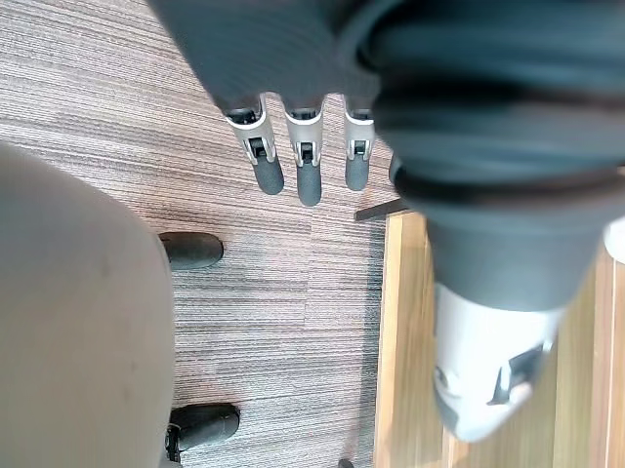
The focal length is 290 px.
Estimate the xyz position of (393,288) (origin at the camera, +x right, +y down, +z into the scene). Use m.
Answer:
(0.140, 0.089, 0.562)

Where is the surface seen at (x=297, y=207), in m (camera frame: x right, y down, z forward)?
(-0.046, -0.070, 0.601)

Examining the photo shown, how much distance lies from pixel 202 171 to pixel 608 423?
0.607 metres

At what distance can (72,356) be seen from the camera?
11.3cm

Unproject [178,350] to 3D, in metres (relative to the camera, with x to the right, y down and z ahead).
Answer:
(-0.245, 0.190, 0.512)

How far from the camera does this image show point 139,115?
19.55 inches

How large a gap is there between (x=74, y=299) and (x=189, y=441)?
1.607 ft

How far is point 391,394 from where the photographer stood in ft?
1.802

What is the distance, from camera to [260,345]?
22.32 inches

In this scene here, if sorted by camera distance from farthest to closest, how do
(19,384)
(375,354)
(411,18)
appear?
(375,354) → (19,384) → (411,18)

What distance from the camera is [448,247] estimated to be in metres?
0.066

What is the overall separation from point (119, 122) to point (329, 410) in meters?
0.665

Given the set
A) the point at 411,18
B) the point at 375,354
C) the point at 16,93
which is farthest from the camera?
the point at 375,354

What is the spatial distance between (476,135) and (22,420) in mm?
148

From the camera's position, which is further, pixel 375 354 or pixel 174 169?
pixel 375 354

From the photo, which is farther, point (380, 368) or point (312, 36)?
point (380, 368)

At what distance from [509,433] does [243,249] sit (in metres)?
0.477

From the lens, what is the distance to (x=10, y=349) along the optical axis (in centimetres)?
9.4

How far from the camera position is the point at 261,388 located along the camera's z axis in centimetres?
56.6

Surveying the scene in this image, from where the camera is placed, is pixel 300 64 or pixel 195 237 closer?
pixel 300 64

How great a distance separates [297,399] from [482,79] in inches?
25.55

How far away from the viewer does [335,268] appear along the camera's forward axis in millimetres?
630

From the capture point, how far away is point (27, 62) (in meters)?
0.442
